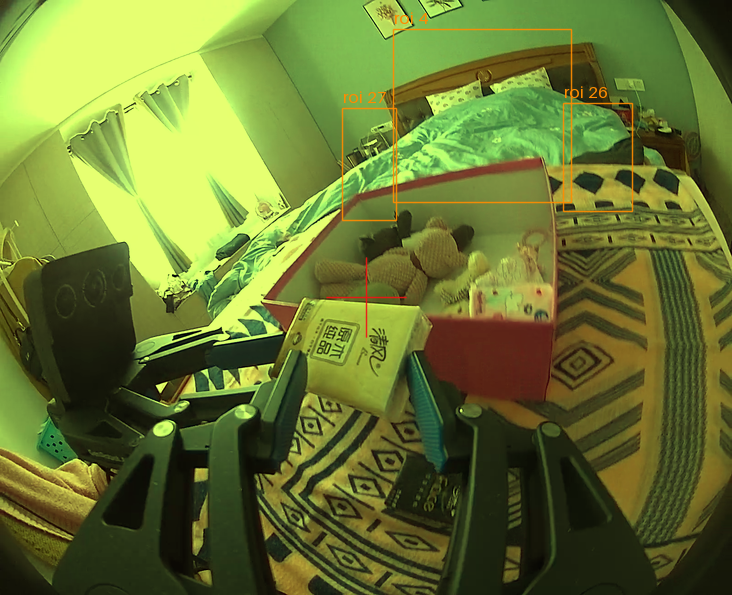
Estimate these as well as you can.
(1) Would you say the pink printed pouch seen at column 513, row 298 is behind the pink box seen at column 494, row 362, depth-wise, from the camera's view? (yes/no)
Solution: yes
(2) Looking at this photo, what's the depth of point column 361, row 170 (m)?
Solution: 1.412 m
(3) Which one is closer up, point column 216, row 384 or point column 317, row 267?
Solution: point column 317, row 267
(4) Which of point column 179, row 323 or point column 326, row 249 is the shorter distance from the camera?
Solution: point column 326, row 249
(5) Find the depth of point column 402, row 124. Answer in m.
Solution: 2.026 m
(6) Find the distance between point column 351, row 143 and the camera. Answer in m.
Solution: 2.576 m
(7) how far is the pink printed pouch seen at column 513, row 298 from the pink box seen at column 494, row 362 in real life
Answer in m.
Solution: 0.059 m
